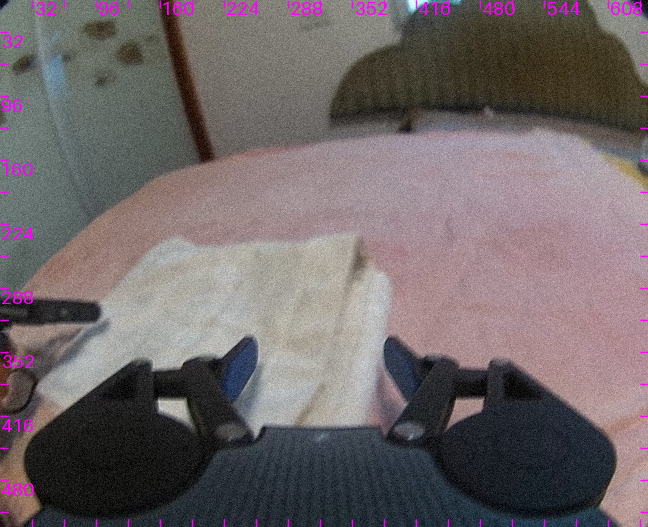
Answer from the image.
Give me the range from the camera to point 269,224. 41.2 centimeters
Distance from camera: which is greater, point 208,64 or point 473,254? point 208,64
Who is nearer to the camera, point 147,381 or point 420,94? point 147,381
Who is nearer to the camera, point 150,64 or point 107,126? point 107,126
